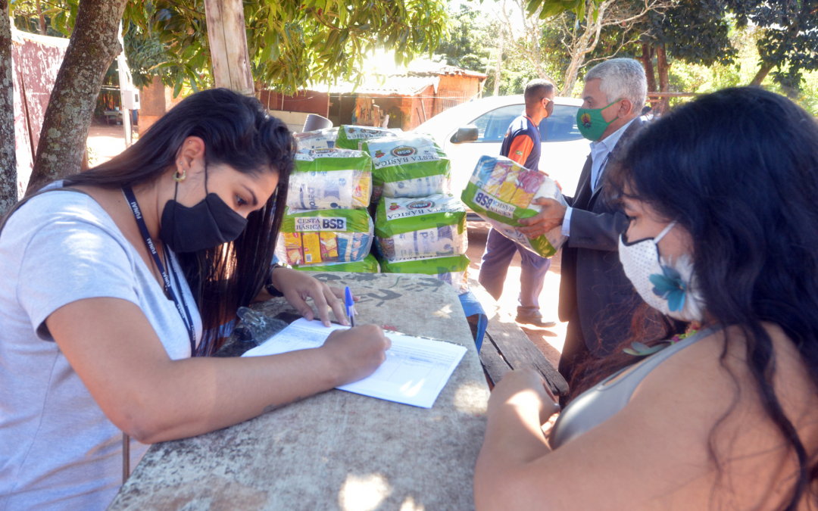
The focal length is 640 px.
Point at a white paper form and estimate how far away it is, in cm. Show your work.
Position in the image: (394, 375)
Opposite edges: (245, 353), (450, 375)
Apparent span = √((450 − 245)² + (375 − 353)²) = 206 px
Physical span ≈ 27.6 cm
Depth = focal length × physical span / apparent span = 640 × 27.6 / 206 = 85.7 cm
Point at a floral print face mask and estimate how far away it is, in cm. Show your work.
Position in the image: (662, 278)
Opposite edges: (622, 235), (701, 319)
Apparent span = √((701 − 622)² + (319 − 235)²) = 115 px
Physical span ≈ 12.6 cm
Depth = focal length × physical span / apparent span = 640 × 12.6 / 115 = 70.1 cm
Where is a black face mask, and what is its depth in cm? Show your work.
Position in the image: (200, 223)
Opposite edges: (160, 229), (246, 219)
Apparent span = √((246 − 160)² + (229 − 219)²) = 87 px
Physical span ≈ 11.8 cm
Depth = focal length × physical span / apparent span = 640 × 11.8 / 87 = 86.8 cm
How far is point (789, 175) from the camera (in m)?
0.589
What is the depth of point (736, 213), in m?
0.588
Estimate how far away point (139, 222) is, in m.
0.816
